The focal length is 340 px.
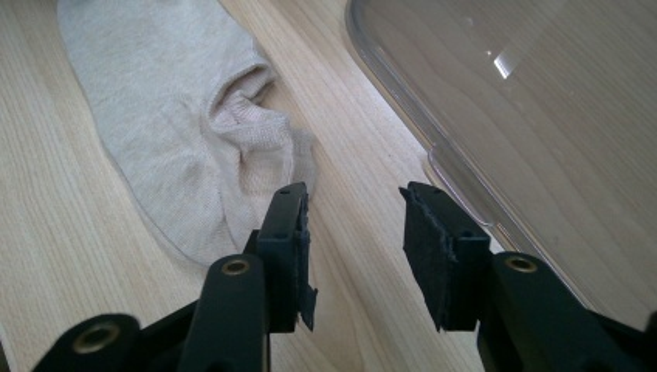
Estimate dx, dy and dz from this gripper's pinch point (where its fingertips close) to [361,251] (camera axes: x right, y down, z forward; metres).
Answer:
(0.006, 0.022, 0.035)

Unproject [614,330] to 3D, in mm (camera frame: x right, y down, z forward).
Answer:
(49, 25, 57)

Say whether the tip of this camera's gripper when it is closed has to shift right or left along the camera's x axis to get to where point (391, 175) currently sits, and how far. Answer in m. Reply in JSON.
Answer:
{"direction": "right", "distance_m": 0.021}

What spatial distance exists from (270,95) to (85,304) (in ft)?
0.41

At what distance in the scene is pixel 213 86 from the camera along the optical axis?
160mm

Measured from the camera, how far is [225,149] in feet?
0.50

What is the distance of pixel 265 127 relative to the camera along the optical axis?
5.68 inches

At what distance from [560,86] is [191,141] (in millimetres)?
184

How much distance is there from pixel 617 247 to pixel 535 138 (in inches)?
2.30

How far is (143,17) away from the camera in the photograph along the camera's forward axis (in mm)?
181

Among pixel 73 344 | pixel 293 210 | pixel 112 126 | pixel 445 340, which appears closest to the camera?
pixel 73 344

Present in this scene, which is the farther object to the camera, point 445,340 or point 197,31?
point 197,31

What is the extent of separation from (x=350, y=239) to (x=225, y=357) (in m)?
0.10

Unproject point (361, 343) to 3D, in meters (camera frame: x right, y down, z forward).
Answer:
(0.014, 0.064, 0.137)

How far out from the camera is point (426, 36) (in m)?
0.18

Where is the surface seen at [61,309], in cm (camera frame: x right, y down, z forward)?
(-11.2, 5.2, 14.1)

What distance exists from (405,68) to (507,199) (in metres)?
0.08

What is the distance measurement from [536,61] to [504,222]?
0.288 ft

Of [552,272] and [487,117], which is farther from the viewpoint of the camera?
[487,117]

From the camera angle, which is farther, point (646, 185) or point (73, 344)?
point (646, 185)

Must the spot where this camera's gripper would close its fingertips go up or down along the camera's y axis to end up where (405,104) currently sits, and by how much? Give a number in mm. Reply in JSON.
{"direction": "up", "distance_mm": 46}

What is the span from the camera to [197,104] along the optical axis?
166 mm

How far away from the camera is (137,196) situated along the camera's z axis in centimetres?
15.1

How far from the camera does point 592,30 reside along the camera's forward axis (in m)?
0.18

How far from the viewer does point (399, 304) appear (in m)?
0.14

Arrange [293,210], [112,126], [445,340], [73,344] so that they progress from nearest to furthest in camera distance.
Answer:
[73,344]
[293,210]
[445,340]
[112,126]

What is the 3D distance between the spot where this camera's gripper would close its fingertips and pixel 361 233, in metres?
0.04
